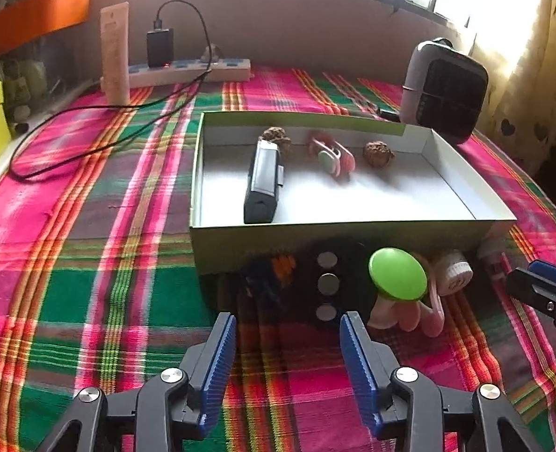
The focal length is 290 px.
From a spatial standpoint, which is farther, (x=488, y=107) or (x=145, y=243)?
(x=488, y=107)

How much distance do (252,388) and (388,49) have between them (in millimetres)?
711

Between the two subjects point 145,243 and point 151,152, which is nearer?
point 145,243

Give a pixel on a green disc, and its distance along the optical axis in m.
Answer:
(398,274), 0.131 m

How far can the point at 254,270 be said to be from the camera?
0.14 meters

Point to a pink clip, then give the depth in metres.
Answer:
(432, 324), 0.132 metres

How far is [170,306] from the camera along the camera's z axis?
13.8 centimetres

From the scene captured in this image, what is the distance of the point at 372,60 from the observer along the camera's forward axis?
1.865ft

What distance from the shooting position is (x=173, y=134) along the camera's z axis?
266 millimetres

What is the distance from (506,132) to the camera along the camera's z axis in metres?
0.59

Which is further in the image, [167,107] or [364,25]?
[364,25]

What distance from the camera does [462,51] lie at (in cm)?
55.4

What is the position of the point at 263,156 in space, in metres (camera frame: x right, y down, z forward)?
(-0.010, -0.047, 0.193)

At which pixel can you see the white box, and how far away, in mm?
(335,229), 143 mm

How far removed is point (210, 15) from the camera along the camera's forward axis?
45.5 cm

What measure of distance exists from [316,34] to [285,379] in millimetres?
628

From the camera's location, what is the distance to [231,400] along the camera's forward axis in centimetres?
10.8

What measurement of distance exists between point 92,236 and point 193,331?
101 millimetres

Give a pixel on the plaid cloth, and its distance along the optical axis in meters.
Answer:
(110, 265), 0.151 meters

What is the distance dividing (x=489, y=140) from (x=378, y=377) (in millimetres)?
563

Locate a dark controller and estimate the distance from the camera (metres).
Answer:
(321, 286), 0.130 metres

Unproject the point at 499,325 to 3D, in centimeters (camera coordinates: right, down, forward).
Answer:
(15.0, 6.5, 14.4)
